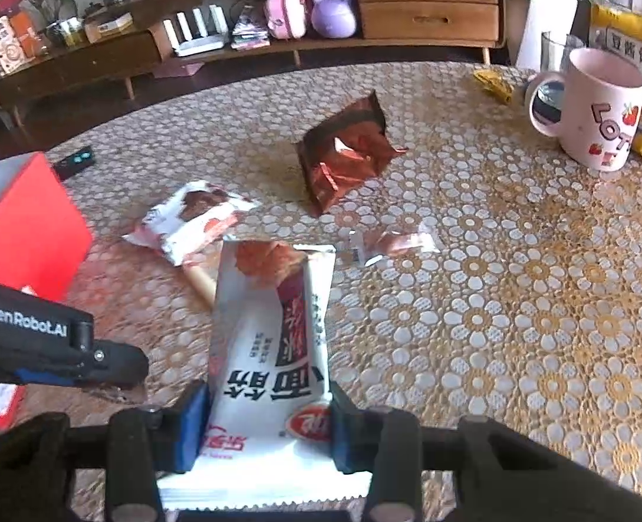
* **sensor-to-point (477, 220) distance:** 333 millimeters
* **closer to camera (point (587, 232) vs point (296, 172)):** point (587, 232)
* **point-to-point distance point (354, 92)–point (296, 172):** 168 millimeters
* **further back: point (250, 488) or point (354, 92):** point (354, 92)
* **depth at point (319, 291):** 148 millimeters
